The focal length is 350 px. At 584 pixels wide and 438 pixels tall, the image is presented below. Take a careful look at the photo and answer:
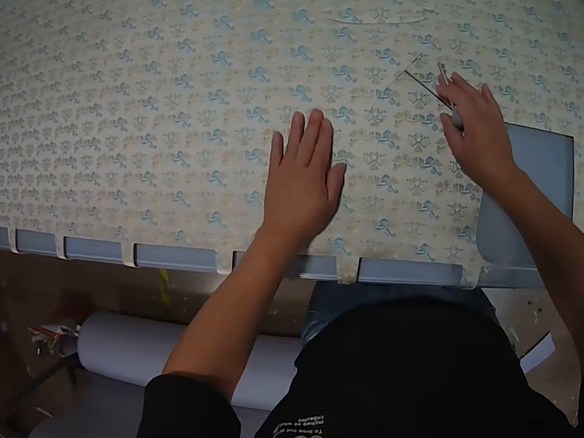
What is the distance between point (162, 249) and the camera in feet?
1.86

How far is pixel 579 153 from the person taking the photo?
41.6cm

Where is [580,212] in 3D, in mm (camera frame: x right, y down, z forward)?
(456, -19, 425)

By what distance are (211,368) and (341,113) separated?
369 mm

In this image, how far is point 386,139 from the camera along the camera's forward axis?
0.47 meters

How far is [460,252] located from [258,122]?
13.74 inches

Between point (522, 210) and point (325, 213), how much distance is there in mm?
263

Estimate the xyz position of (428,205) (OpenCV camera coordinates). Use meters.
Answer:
(0.193, -0.021, 0.477)

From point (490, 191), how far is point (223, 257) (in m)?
0.40

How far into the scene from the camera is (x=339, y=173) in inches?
19.15

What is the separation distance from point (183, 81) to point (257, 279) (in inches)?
13.01

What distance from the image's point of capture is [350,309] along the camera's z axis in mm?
560

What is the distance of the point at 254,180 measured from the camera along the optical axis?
0.52 meters

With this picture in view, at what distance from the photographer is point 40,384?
166.5cm

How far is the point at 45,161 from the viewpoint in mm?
580

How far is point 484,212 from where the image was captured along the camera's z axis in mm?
473

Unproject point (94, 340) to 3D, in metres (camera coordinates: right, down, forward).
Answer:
(-0.947, 0.557, 1.417)

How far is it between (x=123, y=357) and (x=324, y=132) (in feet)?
5.00
